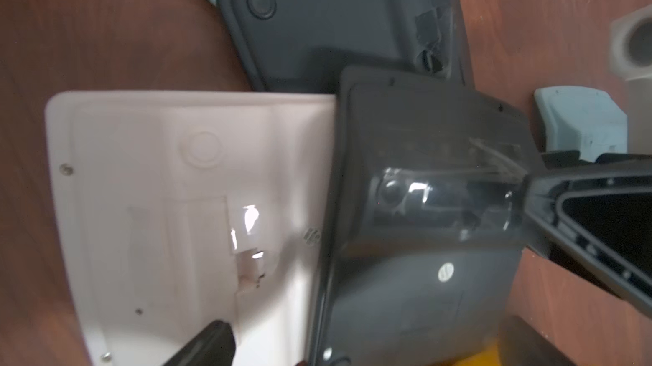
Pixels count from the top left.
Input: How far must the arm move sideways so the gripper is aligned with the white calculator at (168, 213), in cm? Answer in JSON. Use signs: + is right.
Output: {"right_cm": -6.7}
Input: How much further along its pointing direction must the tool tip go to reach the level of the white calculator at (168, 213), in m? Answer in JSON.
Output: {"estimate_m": 0.016}
